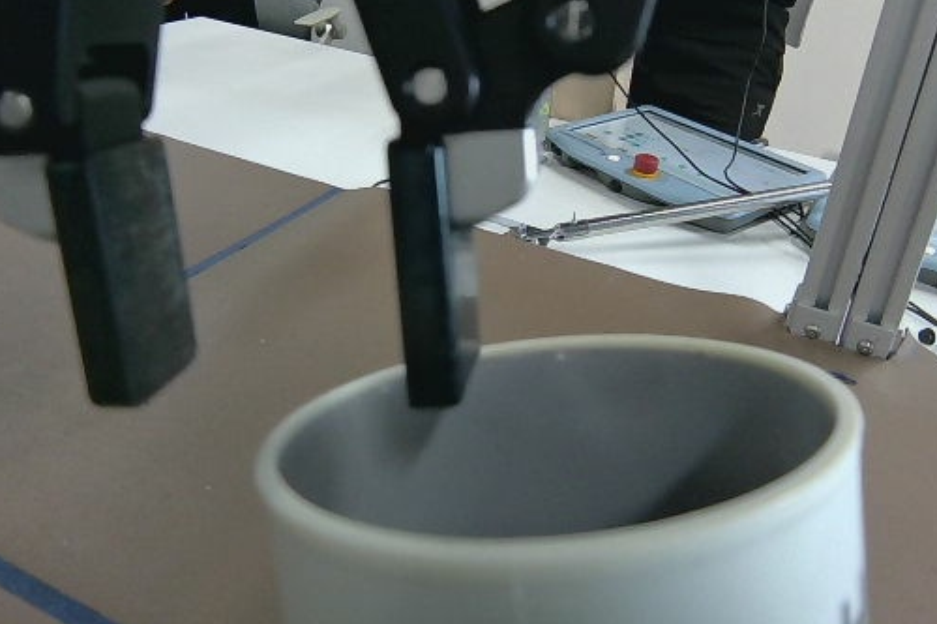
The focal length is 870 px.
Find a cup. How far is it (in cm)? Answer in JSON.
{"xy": [630, 510], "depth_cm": 15.9}
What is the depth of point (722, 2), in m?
1.47
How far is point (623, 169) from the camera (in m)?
1.02
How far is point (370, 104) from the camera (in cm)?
125.7
